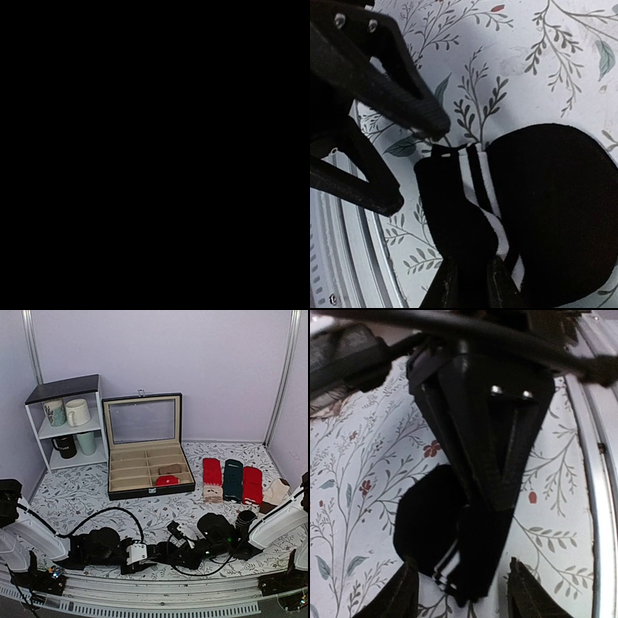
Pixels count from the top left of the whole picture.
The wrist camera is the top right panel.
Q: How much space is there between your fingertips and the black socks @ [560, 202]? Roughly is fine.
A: 5 cm.
